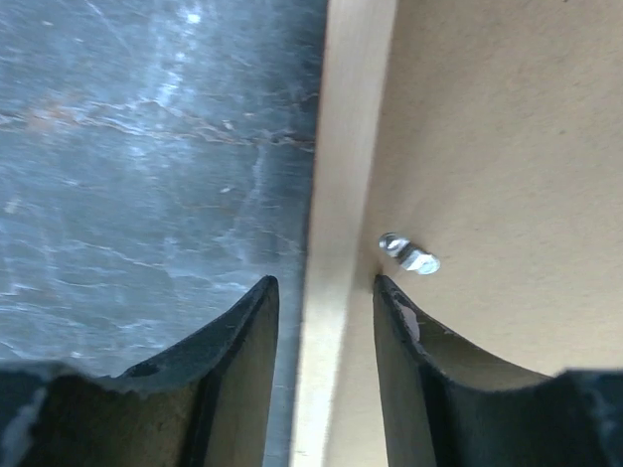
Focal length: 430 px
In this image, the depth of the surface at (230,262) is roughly 157 millimeters.
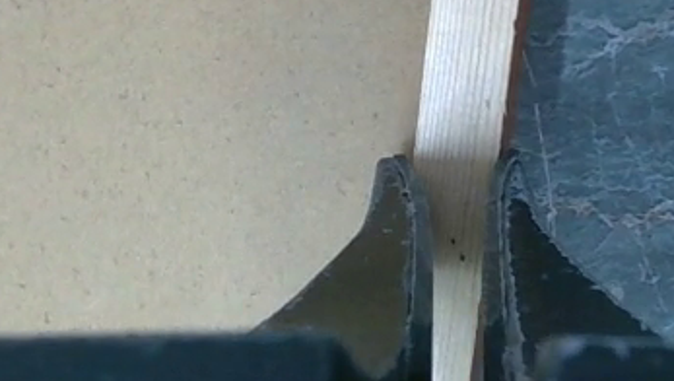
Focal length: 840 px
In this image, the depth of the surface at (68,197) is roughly 177 millimeters.
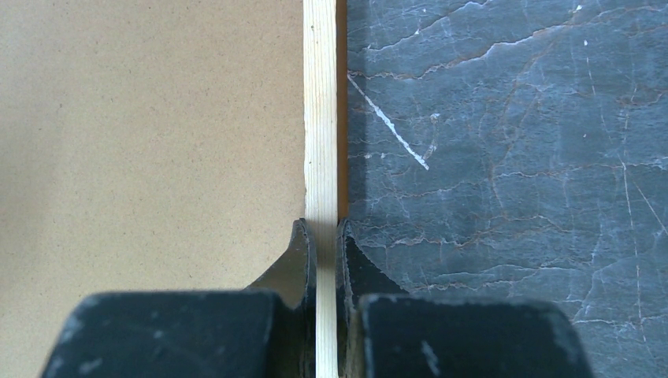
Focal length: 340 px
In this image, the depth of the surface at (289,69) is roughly 161 millimeters.
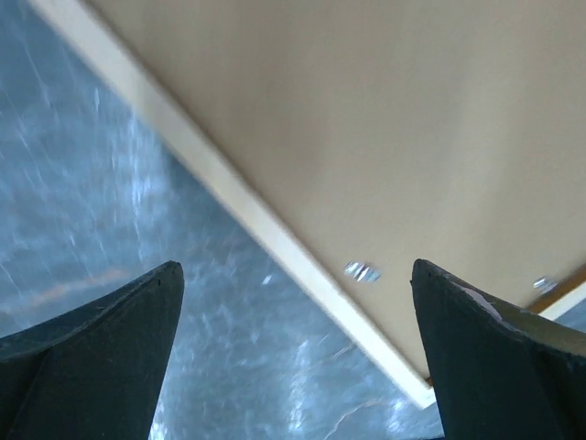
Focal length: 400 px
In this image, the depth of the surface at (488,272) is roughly 267 millimeters.
